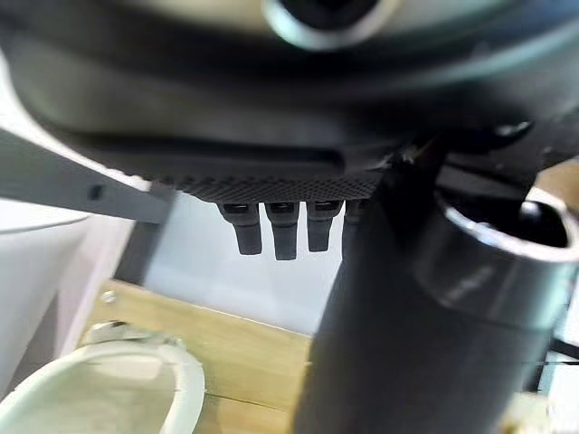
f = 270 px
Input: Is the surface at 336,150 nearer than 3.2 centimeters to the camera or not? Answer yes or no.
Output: no
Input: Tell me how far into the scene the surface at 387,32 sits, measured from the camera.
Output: approx. 4.3 centimeters
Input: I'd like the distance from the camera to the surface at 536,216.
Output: approx. 6.0 centimeters
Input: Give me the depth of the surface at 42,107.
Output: approx. 5.2 centimeters
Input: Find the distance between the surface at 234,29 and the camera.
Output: approx. 4.2 centimeters
